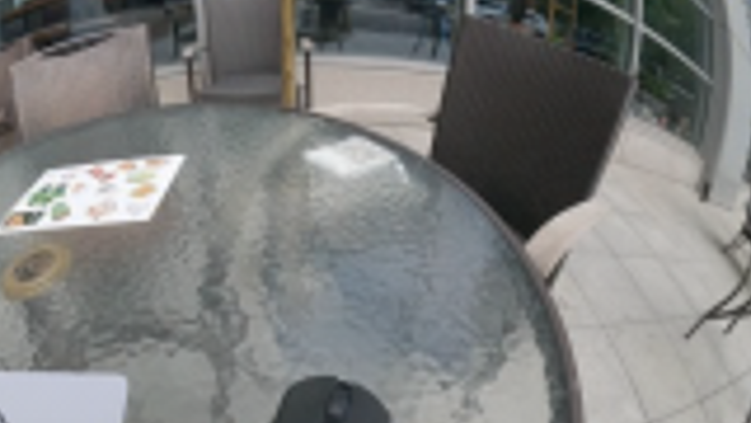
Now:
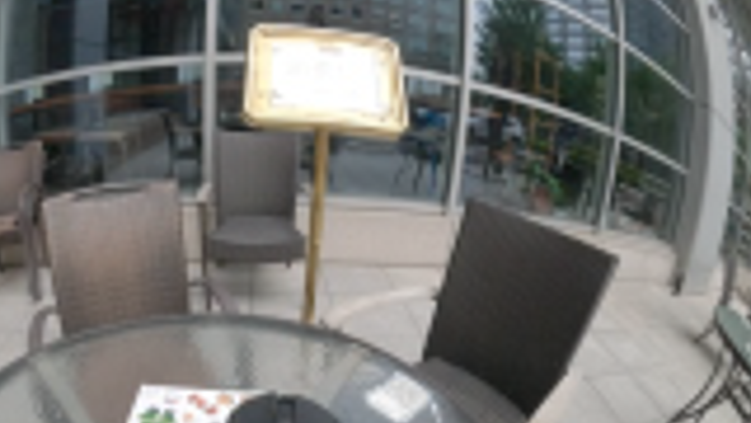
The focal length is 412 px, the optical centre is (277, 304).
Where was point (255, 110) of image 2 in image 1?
out of view
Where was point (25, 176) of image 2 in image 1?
hidden
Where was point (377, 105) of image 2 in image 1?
out of view
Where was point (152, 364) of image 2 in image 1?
[66, 153]
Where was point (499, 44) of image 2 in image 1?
out of view
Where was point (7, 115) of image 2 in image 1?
out of view
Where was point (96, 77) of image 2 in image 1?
out of view
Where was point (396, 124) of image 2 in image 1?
out of view
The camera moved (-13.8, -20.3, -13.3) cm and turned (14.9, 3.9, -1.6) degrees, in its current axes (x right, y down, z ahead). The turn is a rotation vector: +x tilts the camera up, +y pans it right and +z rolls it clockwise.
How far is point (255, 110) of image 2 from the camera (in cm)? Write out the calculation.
Match in image 1: out of view, so can't triangulate
Depth by eye: about 96.2 cm
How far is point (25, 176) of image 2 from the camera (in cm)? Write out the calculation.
Match in image 1: hidden, so can't triangulate
Depth by eye: about 246.8 cm
